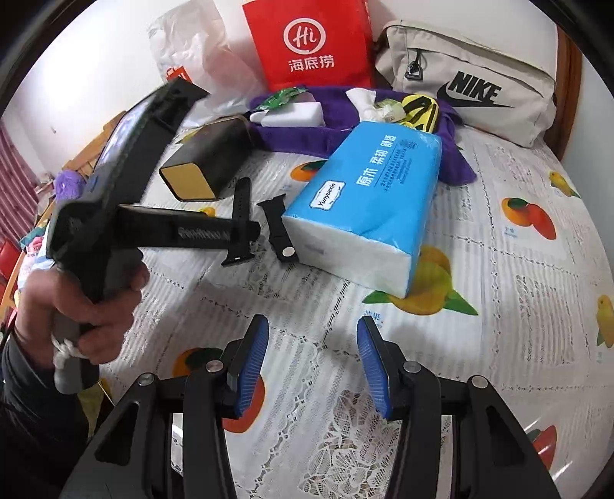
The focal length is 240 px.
> Which of these is closer to the viewer: the point at (x=345, y=71) or the point at (x=311, y=378)?
the point at (x=311, y=378)
> Find the depth of the point at (x=276, y=126).
300 millimeters
> What's the depth to the point at (x=309, y=423)?
124 millimeters
> Not the pixel distance, the real one: how far is the point at (x=345, y=71) from the point at (x=332, y=204)?
396 millimeters
> I need to know if the point at (x=332, y=204) is closer than 310 millimeters to the camera. Answer yes or no.
yes
> depth of the point at (x=405, y=243)
124 millimeters
